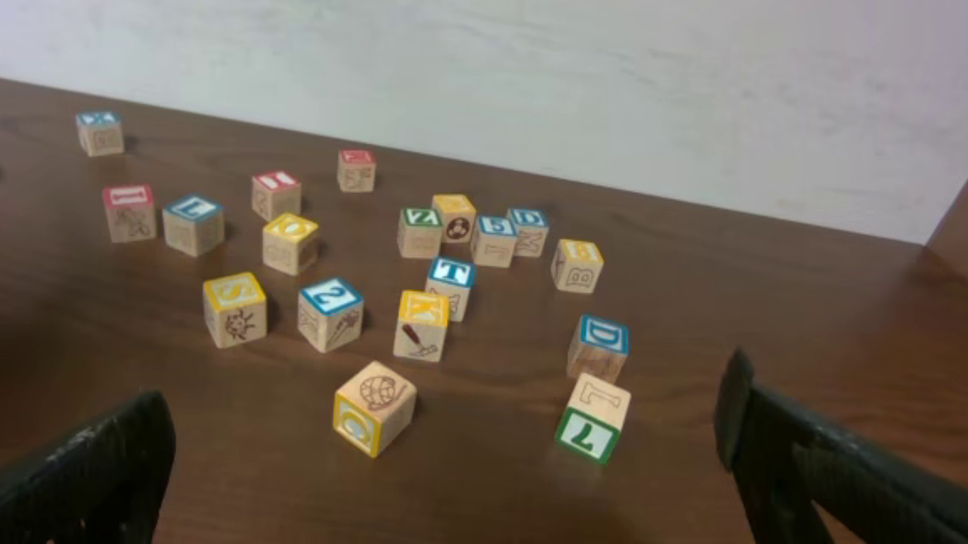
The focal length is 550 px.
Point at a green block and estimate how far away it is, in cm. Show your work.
Position in the image: (586, 434)
Opposite edges: (560, 423), (613, 447)
Size in the image = sqrt((613 - 560)**2 + (447 - 423)**2) = 58 px
Actual size ~ 3.0 cm
Distance = focal length * actual size / size in the image = 550 * 3.0 / 58 = 28.4 cm
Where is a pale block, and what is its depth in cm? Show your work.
Position in the image: (330, 300)
Opposite edges: (330, 280), (330, 350)
Size in the image = 350 - 280 = 70 px
Actual size ~ 4.3 cm
Distance = focal length * actual size / size in the image = 550 * 4.3 / 70 = 33.8 cm
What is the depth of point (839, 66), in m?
0.545
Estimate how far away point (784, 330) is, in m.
0.442
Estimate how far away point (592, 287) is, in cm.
43.3
